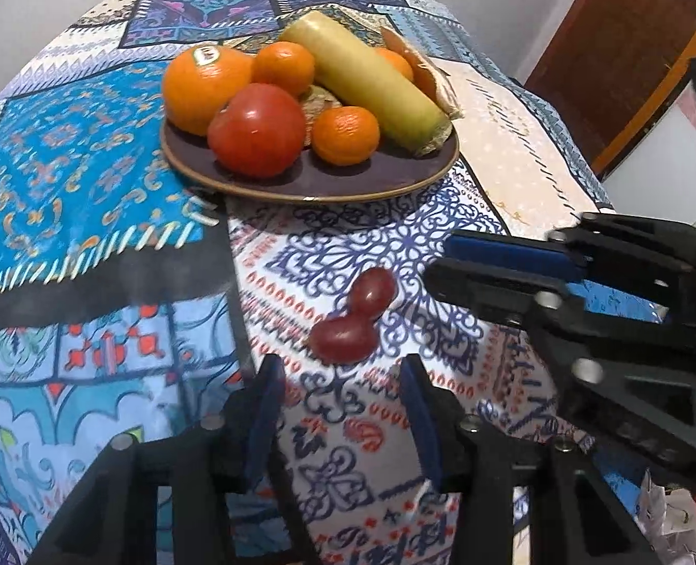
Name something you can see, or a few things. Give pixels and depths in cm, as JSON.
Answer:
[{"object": "patterned table", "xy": [84, 197], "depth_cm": 13.1}, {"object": "plate", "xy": [322, 181], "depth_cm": 16.0}]

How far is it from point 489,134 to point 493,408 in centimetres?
22.8

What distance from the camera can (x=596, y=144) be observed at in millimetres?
1271

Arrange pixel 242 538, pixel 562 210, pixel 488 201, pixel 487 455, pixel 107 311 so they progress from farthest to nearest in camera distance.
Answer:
pixel 562 210 → pixel 488 201 → pixel 107 311 → pixel 242 538 → pixel 487 455

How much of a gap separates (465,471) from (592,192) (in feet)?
1.11

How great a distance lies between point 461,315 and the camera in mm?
150

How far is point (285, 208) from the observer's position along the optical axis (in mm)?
161

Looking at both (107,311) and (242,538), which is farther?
(107,311)

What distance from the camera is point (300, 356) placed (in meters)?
0.13

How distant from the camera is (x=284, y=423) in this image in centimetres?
11.4

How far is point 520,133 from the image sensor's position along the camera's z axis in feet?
0.85

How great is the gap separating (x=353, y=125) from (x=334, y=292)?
0.279ft

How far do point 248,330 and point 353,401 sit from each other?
5.3 cm

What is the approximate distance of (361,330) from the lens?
12.4 cm

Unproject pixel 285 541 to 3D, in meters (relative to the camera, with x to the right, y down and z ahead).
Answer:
(-0.023, 0.098, 0.089)

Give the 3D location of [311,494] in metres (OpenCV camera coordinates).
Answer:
(-0.014, 0.081, 0.101)

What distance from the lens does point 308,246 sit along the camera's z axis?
0.506ft
